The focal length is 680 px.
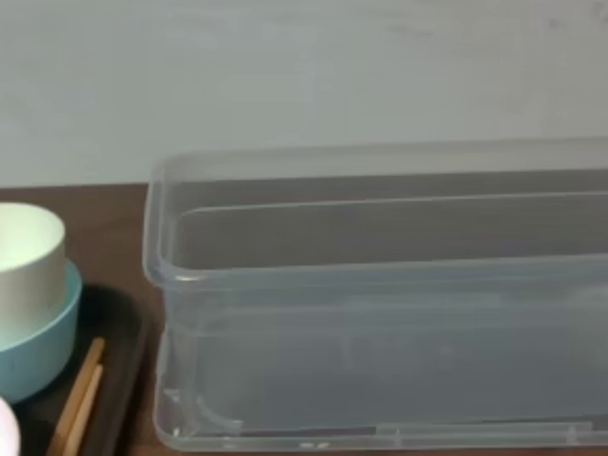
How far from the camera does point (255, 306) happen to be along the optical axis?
288 millimetres

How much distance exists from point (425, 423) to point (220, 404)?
0.339 feet

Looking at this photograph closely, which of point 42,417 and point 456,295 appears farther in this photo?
point 42,417

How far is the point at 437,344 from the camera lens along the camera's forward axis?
1.047 feet

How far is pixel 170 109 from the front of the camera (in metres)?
0.580

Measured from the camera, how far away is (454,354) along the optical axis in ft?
1.061

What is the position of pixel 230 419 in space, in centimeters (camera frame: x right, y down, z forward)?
(-3.7, 9.6, 33.2)

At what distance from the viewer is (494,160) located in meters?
0.409

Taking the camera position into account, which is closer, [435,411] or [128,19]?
[435,411]

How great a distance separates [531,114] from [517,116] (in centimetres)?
1.2

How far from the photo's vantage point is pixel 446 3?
0.563 meters

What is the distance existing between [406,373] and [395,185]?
0.115 metres

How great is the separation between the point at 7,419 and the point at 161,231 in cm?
10.5

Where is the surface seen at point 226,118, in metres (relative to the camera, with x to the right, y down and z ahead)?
(-0.068, -0.094, 0.587)

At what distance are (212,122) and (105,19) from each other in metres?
0.120

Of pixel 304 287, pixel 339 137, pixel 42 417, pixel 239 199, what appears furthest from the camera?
pixel 339 137

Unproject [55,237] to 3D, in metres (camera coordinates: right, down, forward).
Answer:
(-0.128, 0.005, 0.338)

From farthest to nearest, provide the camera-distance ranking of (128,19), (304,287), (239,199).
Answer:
1. (128,19)
2. (239,199)
3. (304,287)

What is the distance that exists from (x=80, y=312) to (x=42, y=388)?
3.12 inches

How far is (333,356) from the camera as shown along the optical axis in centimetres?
31.7

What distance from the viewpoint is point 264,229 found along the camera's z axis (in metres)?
0.380

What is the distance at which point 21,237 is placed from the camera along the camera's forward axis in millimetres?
351

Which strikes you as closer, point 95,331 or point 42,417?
point 42,417
